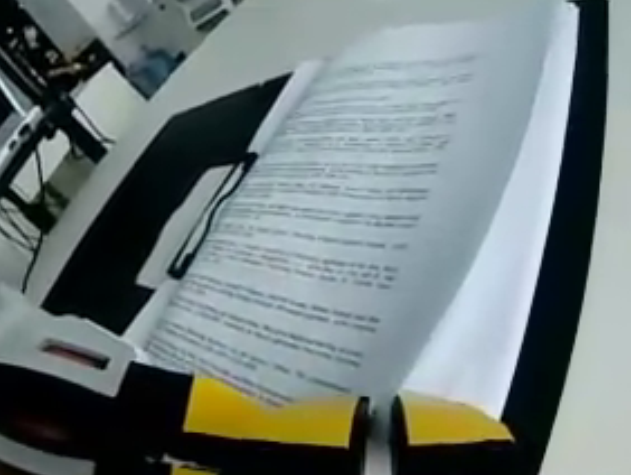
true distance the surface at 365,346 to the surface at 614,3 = 22.2 cm.
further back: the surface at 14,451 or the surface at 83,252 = The surface at 83,252.
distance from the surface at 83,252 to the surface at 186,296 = 26.4 cm.
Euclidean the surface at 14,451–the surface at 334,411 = 9.6 cm.
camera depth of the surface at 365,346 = 15.9 cm.
